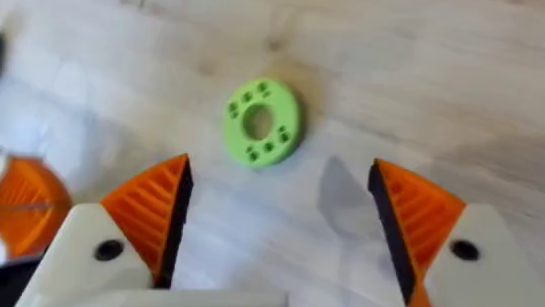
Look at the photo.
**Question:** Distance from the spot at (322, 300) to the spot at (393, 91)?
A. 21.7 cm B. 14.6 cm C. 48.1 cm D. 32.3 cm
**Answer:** A. 21.7 cm

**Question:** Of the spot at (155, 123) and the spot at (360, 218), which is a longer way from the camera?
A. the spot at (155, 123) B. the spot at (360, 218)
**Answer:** A. the spot at (155, 123)

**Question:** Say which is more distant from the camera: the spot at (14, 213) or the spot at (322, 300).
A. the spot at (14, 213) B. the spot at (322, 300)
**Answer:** B. the spot at (322, 300)

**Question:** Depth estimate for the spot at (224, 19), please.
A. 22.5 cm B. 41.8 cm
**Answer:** B. 41.8 cm

